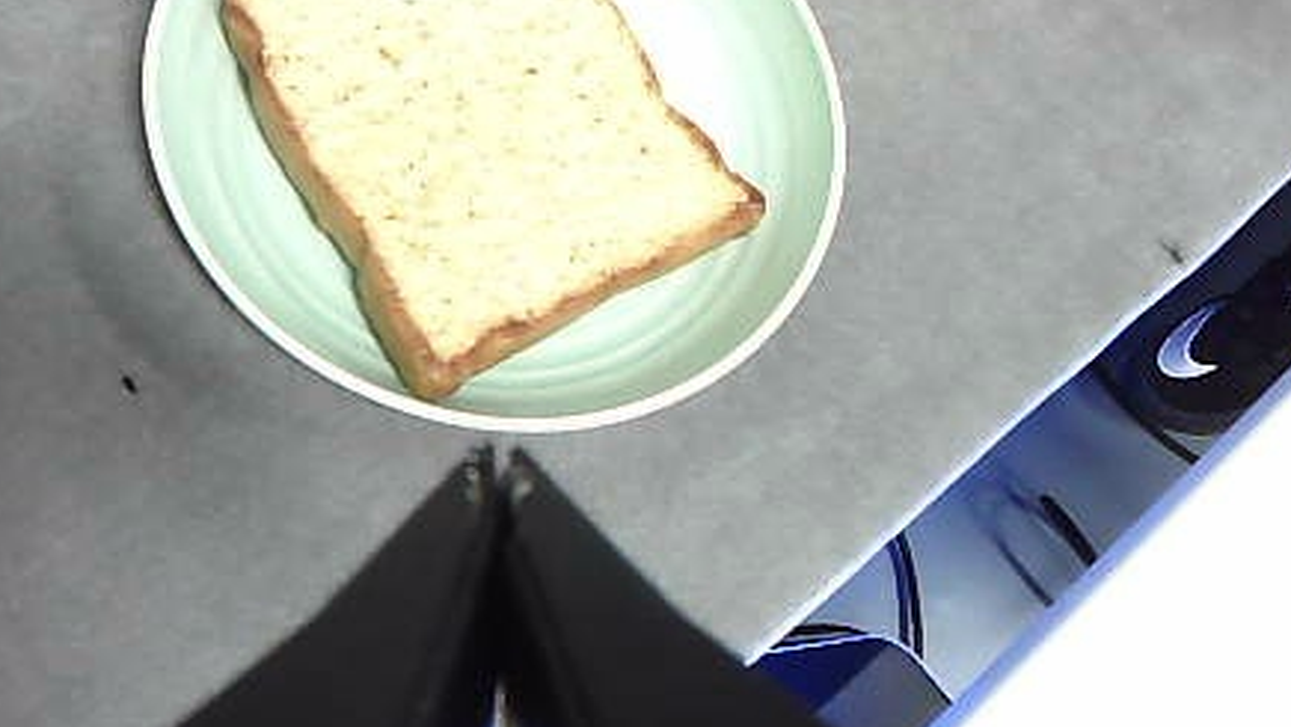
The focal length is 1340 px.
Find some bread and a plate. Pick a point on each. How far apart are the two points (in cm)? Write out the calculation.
Bread: at (464, 114), depth: about 37.7 cm
Plate: at (716, 10), depth: about 41.8 cm
Gap in the image plane: about 8.5 cm
Depth gap = 41.8 - 37.7 = 4.1 cm
Distance = sqrt(gap in the image plane^2 + depth gap^2) = sqrt(8.5^2 + 4.1^2) = 9.4 cm
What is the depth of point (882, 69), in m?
0.434
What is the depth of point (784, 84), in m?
0.406
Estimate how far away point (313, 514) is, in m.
0.346
